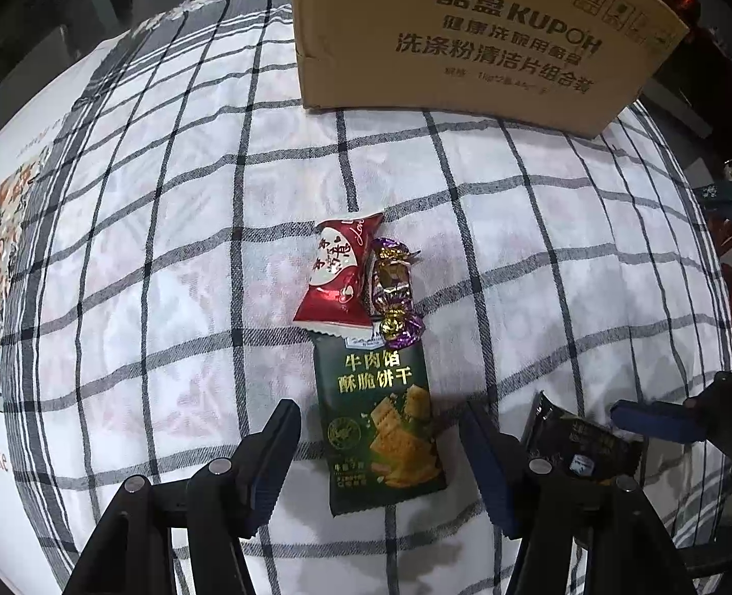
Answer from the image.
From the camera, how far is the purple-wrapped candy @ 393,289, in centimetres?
I'd estimate 13.1 cm.
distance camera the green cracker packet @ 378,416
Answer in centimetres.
Roughly 12.1 cm.
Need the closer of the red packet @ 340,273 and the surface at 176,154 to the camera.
The red packet @ 340,273 is closest.
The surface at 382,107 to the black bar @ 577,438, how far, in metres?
It's about 0.229 m.
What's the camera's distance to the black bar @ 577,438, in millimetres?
It's roughly 122 mm from the lens.
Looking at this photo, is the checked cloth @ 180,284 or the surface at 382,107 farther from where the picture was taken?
My answer is the surface at 382,107.
